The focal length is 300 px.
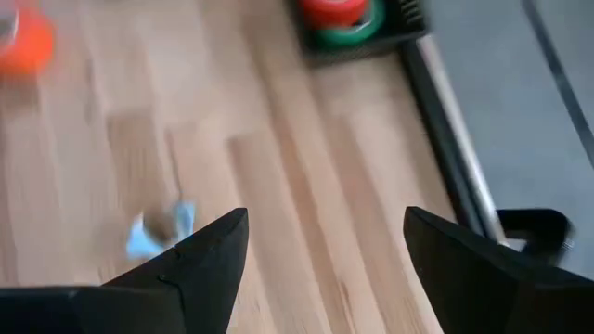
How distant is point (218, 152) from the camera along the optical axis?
0.863 ft

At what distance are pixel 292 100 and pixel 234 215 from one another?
202mm

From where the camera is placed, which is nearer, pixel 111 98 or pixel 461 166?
pixel 111 98

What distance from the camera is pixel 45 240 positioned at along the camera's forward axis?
23.2 centimetres

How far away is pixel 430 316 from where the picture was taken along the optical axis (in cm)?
27.0

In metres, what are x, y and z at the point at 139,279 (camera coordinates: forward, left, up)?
(0.058, 0.032, -0.022)

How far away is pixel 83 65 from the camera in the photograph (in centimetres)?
25.7

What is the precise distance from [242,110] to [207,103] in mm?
32

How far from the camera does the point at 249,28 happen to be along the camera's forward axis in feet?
0.940

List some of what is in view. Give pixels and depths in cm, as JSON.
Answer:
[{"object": "green roll", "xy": [346, 34], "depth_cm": 26.4}]

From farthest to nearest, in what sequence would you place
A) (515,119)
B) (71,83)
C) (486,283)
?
(515,119) → (71,83) → (486,283)

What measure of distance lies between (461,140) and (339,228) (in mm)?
145

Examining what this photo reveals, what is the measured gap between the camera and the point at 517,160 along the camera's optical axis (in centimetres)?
126.8

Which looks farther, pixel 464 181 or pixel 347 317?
pixel 464 181

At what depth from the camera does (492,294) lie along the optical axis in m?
0.065

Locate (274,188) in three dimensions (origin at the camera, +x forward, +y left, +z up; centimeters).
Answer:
(26.6, 2.4, -2.0)

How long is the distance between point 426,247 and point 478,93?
1.454 m

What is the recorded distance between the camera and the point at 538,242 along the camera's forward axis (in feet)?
0.884
